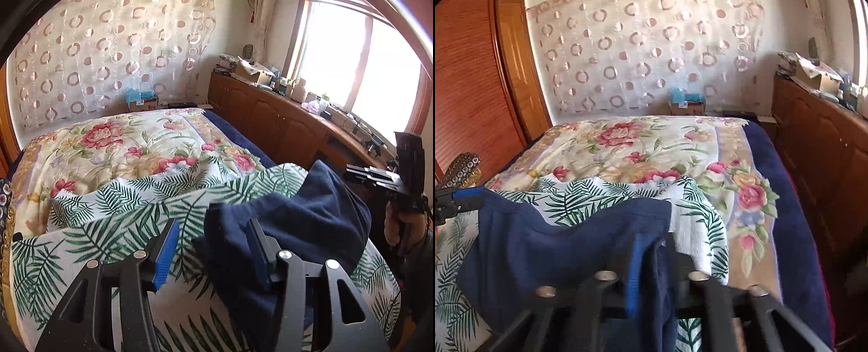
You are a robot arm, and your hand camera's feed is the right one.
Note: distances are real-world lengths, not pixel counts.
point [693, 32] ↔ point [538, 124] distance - 1.92m
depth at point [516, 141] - 1.21m
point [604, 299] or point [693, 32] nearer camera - point [604, 299]
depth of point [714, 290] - 0.07m
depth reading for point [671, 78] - 1.75m
